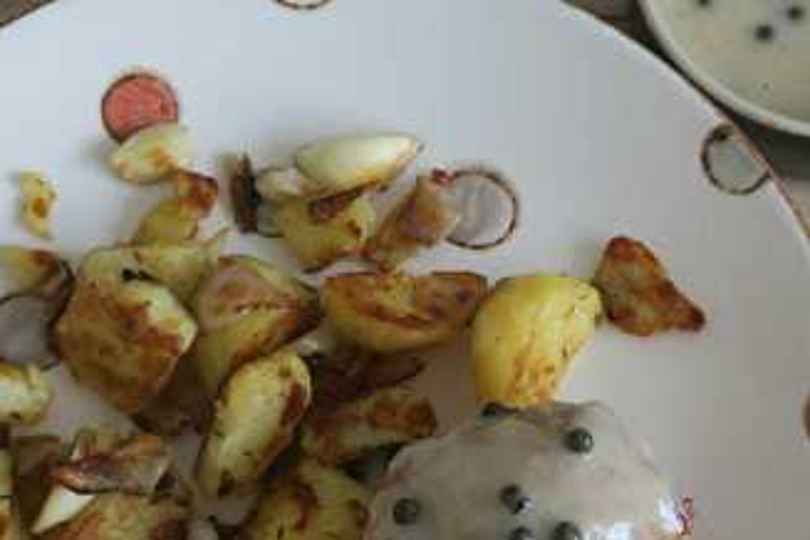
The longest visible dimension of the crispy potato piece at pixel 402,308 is 1.4 inches.
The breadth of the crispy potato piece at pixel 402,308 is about 0.7 inches.
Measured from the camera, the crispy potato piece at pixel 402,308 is 18.8 inches away.
